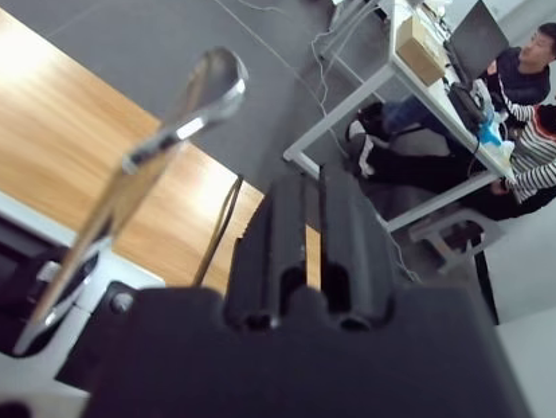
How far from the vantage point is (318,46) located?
290.7cm

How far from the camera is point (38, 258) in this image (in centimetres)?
18.6

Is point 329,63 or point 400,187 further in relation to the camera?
point 329,63

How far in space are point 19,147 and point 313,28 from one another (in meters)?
2.93

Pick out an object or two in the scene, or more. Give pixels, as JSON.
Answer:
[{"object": "silver lever", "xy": [153, 168]}]

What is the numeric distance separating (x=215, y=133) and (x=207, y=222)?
1.27m

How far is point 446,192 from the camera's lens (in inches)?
76.23

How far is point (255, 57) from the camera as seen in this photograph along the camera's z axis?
2268mm

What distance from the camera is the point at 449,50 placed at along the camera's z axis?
2.04 m

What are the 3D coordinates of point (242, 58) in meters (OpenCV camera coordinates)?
(-0.194, -0.825, 2.173)

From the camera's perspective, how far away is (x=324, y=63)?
9.219 ft

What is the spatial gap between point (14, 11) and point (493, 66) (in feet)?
6.67

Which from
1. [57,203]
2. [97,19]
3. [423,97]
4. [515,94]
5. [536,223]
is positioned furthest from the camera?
[536,223]

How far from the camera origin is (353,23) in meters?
3.17

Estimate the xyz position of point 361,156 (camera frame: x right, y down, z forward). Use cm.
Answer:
(46.3, -28.9, 216.5)

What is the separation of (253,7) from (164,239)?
2.45m

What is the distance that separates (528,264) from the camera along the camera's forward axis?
2.46 metres
